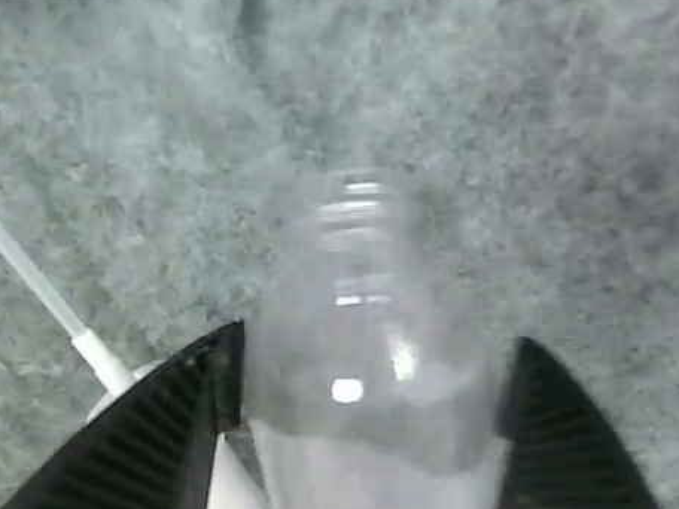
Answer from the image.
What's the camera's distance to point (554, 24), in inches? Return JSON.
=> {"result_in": 4.4}
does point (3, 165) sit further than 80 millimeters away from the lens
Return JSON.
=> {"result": true}
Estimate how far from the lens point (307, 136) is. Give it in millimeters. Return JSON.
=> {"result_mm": 120}
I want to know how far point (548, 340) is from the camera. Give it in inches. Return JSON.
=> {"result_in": 5.5}
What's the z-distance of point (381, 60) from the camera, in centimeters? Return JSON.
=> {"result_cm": 11.4}
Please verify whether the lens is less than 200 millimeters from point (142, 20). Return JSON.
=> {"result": true}
